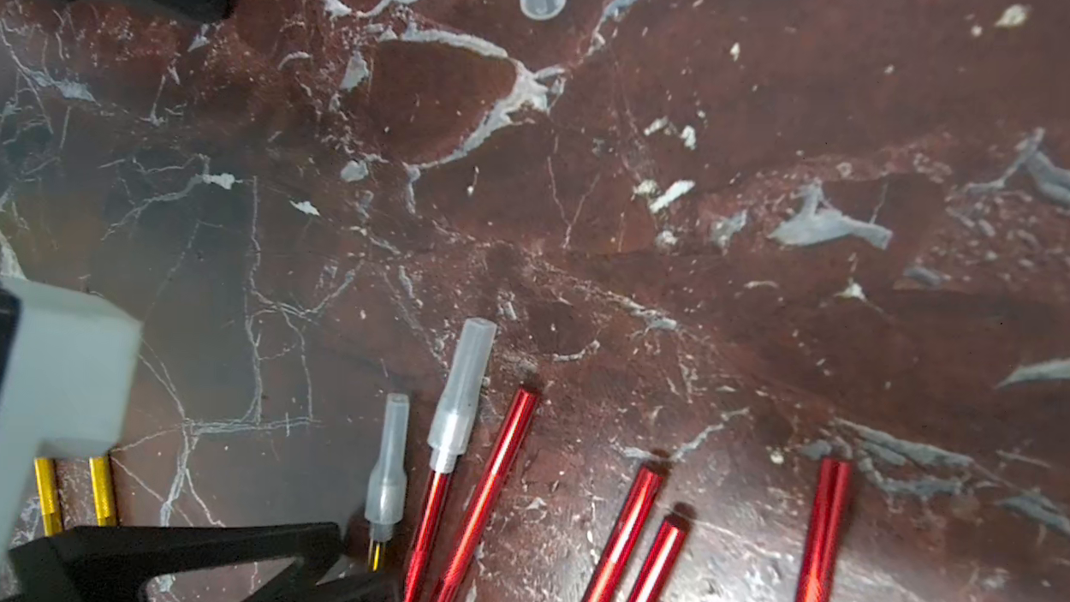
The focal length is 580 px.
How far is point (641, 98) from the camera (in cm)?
15.8
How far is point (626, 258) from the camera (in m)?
0.163
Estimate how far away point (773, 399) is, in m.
0.147
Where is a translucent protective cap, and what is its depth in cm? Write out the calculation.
Pixel: (386, 485)
Opposite edges: (380, 540), (397, 394)
Size in the image = sqrt((397 - 380)^2 + (540 - 394)^2) = 147 px
True size ≈ 4.9 cm
Distance from the camera = focal length * true size / size in the image = 580 * 4.9 / 147 = 19.3 cm
